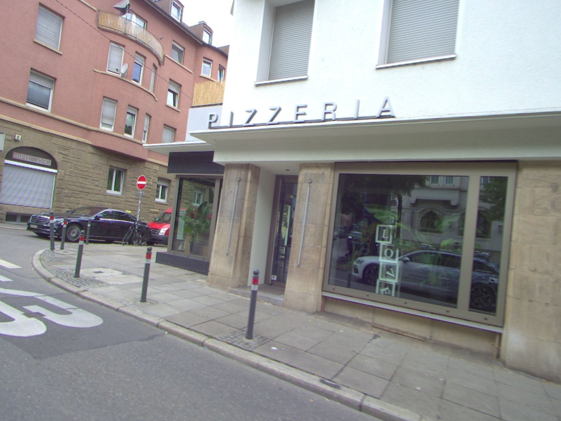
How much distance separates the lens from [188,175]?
9.13 meters

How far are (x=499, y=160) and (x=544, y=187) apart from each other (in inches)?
25.6

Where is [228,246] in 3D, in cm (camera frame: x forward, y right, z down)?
(711, -107, 72)

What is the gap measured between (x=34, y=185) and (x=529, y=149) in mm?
20674

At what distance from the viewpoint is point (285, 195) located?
8.04m

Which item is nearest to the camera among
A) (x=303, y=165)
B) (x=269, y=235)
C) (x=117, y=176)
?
(x=303, y=165)

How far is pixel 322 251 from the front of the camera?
621 centimetres

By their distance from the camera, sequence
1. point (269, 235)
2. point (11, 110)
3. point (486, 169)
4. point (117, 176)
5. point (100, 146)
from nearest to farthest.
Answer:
point (486, 169) → point (269, 235) → point (11, 110) → point (100, 146) → point (117, 176)

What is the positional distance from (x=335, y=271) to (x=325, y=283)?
523 mm

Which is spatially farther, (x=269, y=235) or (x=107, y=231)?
(x=107, y=231)

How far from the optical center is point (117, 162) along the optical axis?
2155 centimetres

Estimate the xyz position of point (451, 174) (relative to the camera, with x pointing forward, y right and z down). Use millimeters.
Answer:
(5442, 2633, -533)

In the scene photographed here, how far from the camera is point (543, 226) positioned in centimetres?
478

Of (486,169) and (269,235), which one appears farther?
(269,235)

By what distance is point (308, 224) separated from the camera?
6.36 meters

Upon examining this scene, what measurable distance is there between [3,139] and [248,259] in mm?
15103

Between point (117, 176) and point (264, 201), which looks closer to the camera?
point (264, 201)

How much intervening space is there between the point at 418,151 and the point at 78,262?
7678 millimetres

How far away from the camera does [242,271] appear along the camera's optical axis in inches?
281

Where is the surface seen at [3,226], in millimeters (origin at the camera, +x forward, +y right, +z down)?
(15330, -12643, 724)

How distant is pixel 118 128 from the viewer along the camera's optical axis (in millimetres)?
20792

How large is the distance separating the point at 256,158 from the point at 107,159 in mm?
17335

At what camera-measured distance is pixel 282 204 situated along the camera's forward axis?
329 inches
